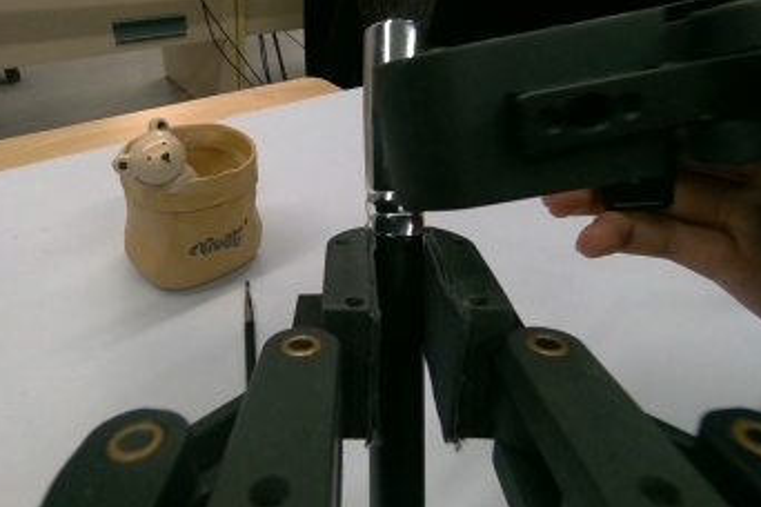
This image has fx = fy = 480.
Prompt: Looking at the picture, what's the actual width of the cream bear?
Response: About 0.032 meters

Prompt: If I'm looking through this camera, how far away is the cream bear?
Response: About 0.235 meters

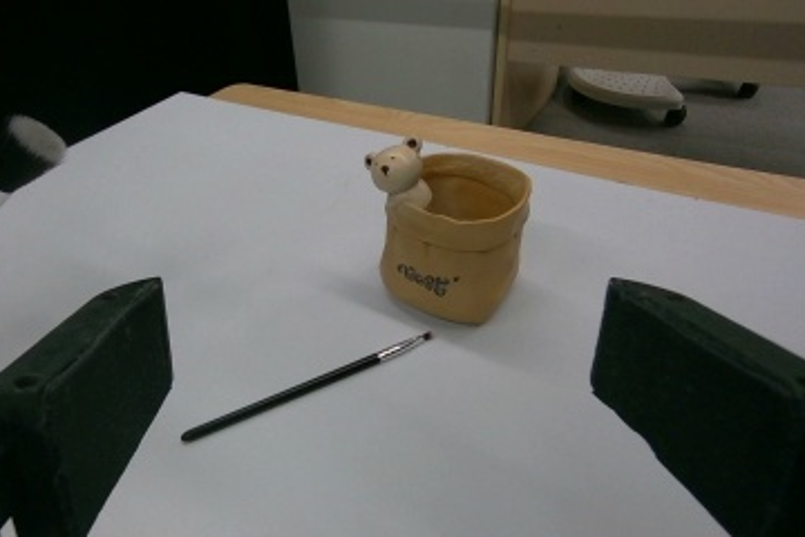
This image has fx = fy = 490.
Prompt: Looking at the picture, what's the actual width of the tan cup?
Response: About 0.071 meters

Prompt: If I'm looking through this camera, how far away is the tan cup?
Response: About 0.249 meters

